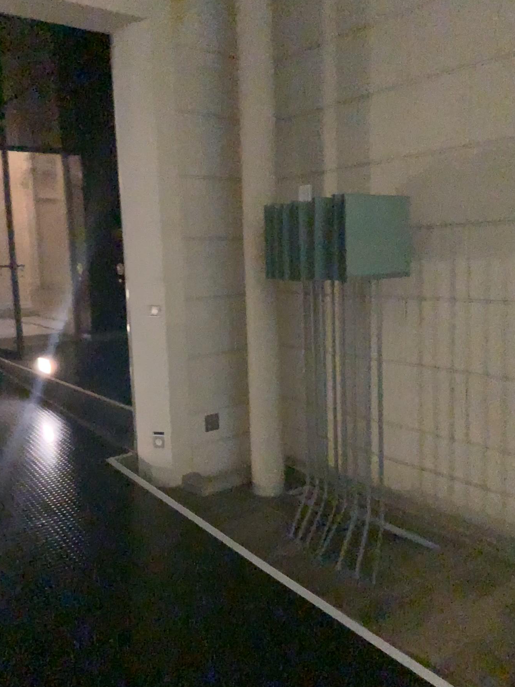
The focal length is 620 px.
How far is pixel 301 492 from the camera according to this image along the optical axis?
12.1ft

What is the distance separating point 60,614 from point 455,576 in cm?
178

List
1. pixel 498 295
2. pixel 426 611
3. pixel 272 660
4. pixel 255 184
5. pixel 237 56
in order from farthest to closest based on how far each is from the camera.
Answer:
pixel 237 56 → pixel 255 184 → pixel 498 295 → pixel 426 611 → pixel 272 660

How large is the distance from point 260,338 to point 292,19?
2.15 metres

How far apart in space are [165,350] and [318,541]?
158cm

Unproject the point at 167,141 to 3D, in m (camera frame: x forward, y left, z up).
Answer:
(3.95, 0.58, 1.31)

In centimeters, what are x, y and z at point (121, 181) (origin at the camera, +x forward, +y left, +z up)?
(387, 86, 102)

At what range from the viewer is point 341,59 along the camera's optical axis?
381 centimetres

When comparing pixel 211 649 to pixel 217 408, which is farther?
pixel 217 408

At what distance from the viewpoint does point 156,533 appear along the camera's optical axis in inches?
127

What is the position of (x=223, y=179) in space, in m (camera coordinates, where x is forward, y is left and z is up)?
(4.26, 0.24, 1.14)

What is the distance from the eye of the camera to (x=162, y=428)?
4.16m

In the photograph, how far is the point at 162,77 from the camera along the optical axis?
3881mm

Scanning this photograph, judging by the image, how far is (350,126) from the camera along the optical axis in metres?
3.83

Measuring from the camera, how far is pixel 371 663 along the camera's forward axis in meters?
2.28

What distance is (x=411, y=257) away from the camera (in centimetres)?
352

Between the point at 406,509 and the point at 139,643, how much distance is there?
1728mm

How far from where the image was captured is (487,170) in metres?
3.14

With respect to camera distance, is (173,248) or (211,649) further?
(173,248)

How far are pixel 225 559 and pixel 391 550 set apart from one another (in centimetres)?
86

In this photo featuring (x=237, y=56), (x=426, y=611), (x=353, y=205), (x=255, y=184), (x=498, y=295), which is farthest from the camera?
(x=237, y=56)

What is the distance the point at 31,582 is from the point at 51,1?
303 centimetres
